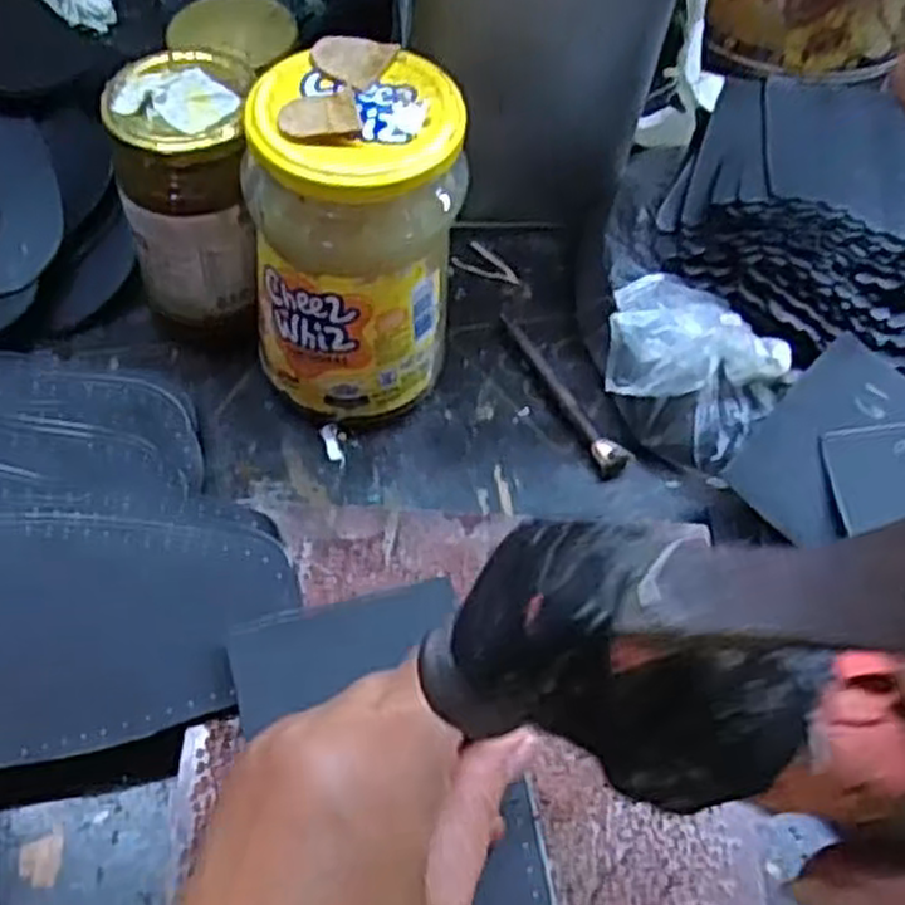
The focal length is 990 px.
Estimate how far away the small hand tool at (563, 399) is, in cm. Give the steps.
Edge pixels: (500, 321), (627, 465)
Physical size parallel to the image plane ≈ 8.2 cm
Size in pixels = sqrt((627 - 500)^2 + (465 - 321)^2) = 192 px
Depth = focal length * physical size / size in pixels = 990 * 8.2 / 192 = 42.3 cm
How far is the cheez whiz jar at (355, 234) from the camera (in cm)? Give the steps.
Edge pixels: (309, 50), (309, 411)
Physical size parallel to the image plane ≈ 13.8 cm
Size in pixels = 411 - 50 = 361 px
Depth = focal length * physical size / size in pixels = 990 * 13.8 / 361 = 37.8 cm
